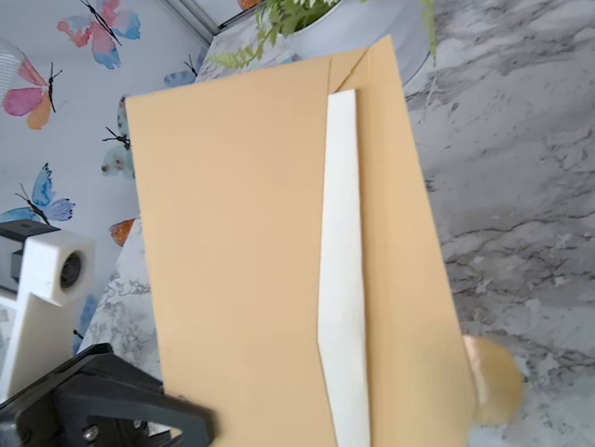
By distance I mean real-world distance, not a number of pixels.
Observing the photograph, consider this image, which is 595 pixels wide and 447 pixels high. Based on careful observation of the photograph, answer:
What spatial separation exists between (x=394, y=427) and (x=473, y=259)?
0.621 feet

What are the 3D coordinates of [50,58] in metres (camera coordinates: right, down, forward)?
(-0.428, -0.265, 0.697)

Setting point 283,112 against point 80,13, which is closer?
point 283,112

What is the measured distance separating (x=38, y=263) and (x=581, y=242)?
0.309 metres

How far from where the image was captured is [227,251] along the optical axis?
0.173 m

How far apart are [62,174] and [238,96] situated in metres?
0.674

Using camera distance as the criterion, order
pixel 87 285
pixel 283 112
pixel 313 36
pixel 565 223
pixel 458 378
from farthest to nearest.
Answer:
pixel 313 36 → pixel 565 223 → pixel 87 285 → pixel 283 112 → pixel 458 378

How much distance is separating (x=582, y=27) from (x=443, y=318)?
1.015 ft

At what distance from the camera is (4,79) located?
1.698 feet

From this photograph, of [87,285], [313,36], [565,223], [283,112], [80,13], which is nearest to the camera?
[283,112]

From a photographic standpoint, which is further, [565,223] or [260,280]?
[565,223]

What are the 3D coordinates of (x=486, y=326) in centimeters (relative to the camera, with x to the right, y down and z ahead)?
(12.2, 6.5, 29.3)

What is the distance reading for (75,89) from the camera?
0.726 metres

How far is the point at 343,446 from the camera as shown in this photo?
0.169 meters

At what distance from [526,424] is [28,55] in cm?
81.0

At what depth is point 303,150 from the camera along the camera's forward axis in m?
0.168

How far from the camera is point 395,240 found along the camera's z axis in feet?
0.527

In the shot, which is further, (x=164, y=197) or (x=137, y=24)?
(x=137, y=24)

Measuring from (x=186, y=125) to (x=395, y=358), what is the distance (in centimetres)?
11.8

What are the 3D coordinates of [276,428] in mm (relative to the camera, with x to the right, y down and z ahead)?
(-10, 84, 176)

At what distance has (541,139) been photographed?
334 millimetres

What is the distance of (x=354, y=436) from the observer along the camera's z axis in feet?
0.551

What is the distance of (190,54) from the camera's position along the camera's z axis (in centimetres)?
88.3
